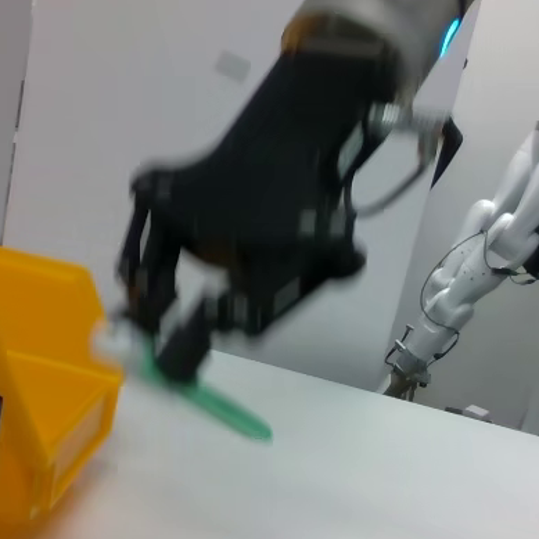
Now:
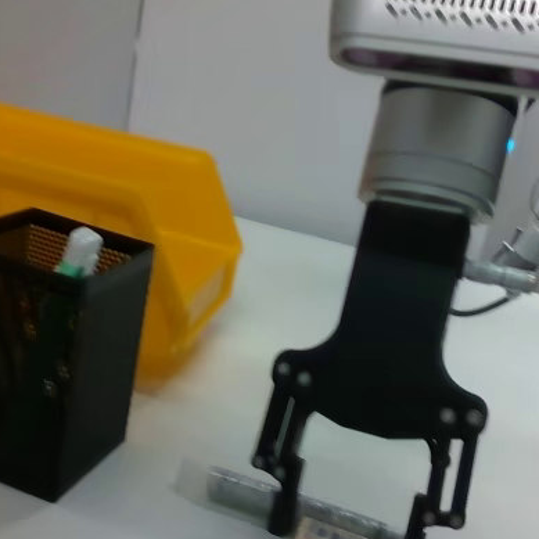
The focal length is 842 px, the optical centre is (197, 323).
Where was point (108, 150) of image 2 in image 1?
out of view
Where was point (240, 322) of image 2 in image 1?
[123, 460]
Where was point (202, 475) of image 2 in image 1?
out of view
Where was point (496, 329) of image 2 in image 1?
[406, 457]
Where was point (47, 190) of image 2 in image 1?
out of view
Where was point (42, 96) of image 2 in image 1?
out of view
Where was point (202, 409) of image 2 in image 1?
out of view
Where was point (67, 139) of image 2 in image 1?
out of view
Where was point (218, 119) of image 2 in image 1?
[104, 223]
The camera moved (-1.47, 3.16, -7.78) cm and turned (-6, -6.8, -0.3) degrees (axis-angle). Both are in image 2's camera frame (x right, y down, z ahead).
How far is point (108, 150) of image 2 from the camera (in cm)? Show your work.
In image 1: out of view, so can't triangulate
Depth ~ 58.6 cm
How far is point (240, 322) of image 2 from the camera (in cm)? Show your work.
In image 1: (123, 460)
Lens distortion: small
Without the rotation = (123, 460) rotated by (6, 6.8, 0.3) degrees = (223, 370)
Shift in y = 370 - 322 = 48 px
Pixels from centre = 370 - 323 = 47 px
Depth = (focal length * move down - pixels from centre * move ahead) / shift = (842 * 3.16 - 47 * (-7.78)) / 48 = (2660.72 - (-365.66)) / 48 = 3026.38 / 48 = 63.0 cm
